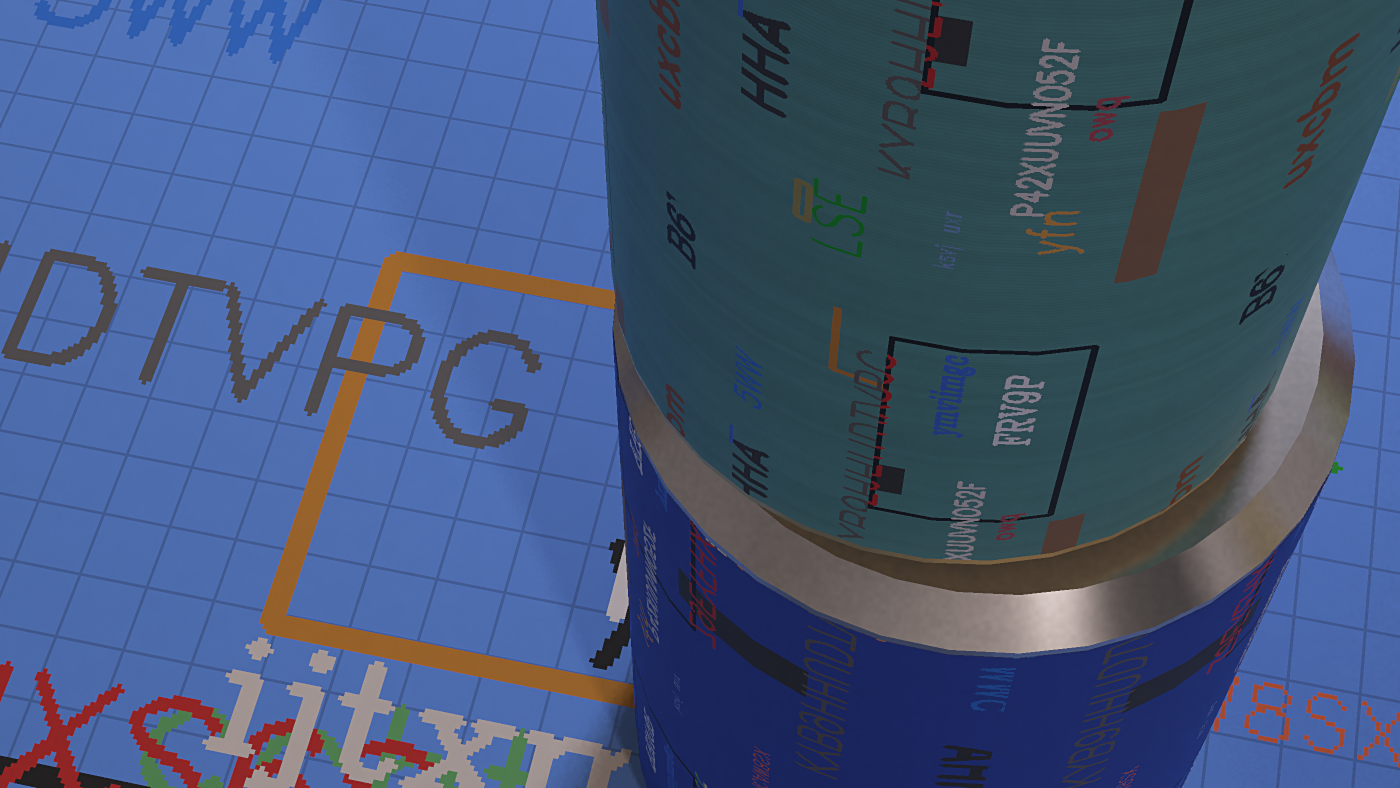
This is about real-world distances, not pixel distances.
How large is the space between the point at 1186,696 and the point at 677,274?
8.2 cm

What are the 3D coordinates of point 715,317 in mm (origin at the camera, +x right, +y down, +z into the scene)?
(1, -6, 196)

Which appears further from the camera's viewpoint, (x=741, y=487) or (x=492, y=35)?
(x=492, y=35)

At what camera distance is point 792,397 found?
19.8cm

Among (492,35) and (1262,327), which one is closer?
(1262,327)

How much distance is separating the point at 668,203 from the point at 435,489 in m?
0.165

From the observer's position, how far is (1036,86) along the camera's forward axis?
0.508 feet

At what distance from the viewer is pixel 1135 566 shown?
0.219 meters

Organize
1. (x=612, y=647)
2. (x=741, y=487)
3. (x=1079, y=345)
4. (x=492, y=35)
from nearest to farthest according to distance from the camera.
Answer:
1. (x=1079, y=345)
2. (x=741, y=487)
3. (x=612, y=647)
4. (x=492, y=35)

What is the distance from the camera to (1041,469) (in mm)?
200

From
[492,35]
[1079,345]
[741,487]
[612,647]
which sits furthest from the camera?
[492,35]

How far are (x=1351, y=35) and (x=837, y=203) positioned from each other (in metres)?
0.037

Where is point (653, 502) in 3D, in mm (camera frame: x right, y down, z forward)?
(-5, 11, 236)

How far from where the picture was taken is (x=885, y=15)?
15.2cm

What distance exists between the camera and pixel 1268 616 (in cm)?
33.7

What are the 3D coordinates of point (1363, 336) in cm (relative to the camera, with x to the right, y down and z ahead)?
(10.1, -0.9, 36.2)

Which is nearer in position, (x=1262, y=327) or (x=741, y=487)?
(x=1262, y=327)

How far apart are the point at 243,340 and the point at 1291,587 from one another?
16.0 cm

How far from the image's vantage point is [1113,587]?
218 mm

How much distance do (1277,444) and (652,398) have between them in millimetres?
60

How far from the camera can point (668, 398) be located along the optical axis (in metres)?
0.217

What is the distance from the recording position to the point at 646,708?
0.291 m

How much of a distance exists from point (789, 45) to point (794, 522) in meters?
0.066
